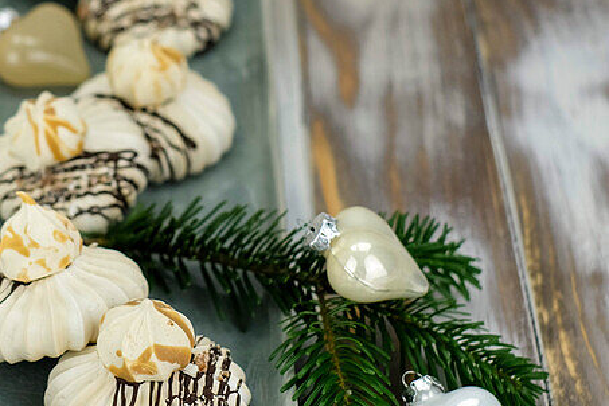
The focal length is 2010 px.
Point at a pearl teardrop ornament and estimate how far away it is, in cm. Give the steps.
Location: (364, 257)
Edges: (316, 219), (421, 296)
Apparent size = √((421 - 316)² + (296 - 219)²) = 130 px
Real size ≈ 4.6 cm
Distance from the camera = focal length × real size / apparent size = 2010 × 4.6 / 130 = 71.1 cm
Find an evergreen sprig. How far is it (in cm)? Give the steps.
Location: (330, 324)
Edges: (117, 226), (539, 398)
Apparent size = √((539 - 117)² + (398 - 226)²) = 456 px
Real size ≈ 16.5 cm
Distance from the camera = focal length × real size / apparent size = 2010 × 16.5 / 456 = 72.7 cm
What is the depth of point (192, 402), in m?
0.671
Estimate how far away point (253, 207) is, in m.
0.783
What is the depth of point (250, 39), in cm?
87.1
